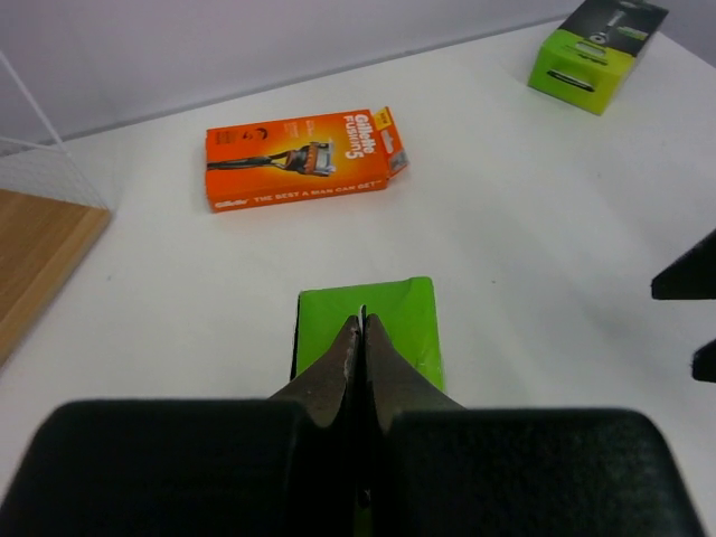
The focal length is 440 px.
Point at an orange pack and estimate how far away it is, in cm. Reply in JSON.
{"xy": [297, 159], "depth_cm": 43.5}
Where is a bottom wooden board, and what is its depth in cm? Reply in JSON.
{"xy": [48, 234], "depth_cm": 39.1}
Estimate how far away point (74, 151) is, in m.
0.467
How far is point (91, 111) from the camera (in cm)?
50.1
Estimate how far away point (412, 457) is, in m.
0.032
